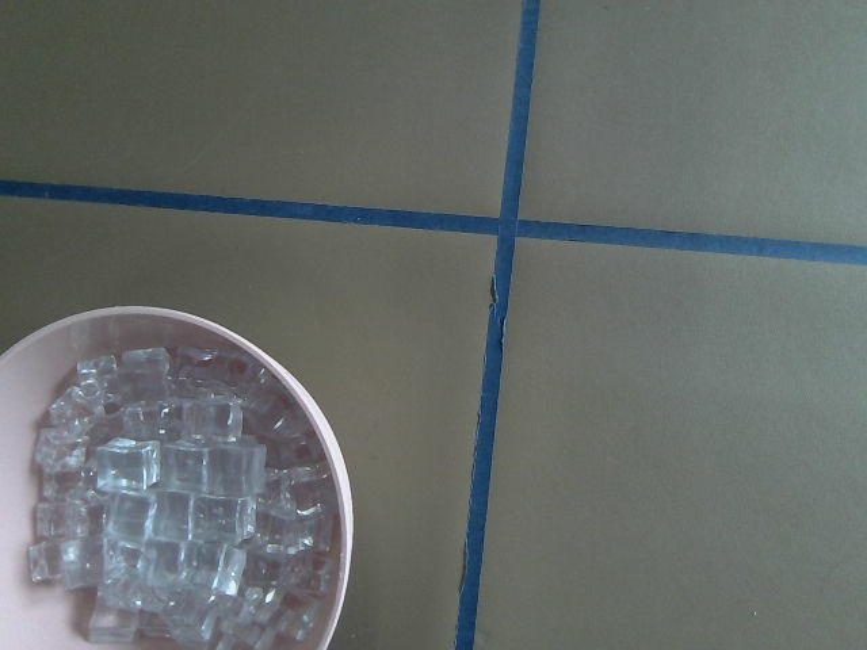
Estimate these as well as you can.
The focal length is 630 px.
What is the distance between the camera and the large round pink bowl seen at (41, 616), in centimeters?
Depth: 32.4 centimeters.
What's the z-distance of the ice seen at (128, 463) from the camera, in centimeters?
Maybe 31.6 centimeters.
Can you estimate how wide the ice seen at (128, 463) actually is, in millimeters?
I'd estimate 31 millimeters.
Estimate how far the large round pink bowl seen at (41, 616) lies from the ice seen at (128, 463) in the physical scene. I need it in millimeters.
About 96 millimeters apart.
